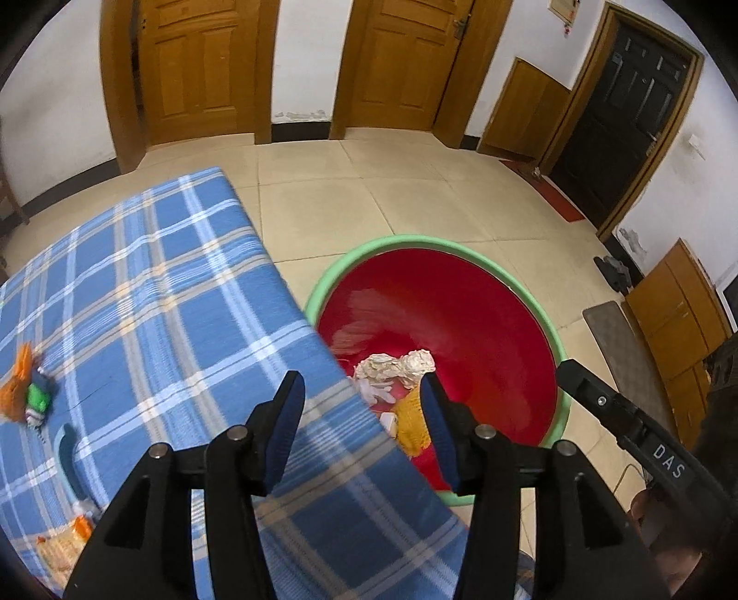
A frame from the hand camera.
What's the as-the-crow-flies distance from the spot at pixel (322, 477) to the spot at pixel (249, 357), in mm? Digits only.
82

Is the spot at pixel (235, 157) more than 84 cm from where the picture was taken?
yep

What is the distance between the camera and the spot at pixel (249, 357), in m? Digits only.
0.159

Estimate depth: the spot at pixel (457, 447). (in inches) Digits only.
2.8

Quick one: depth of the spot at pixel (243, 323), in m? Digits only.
0.171

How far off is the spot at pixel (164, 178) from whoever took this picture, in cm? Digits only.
111.3

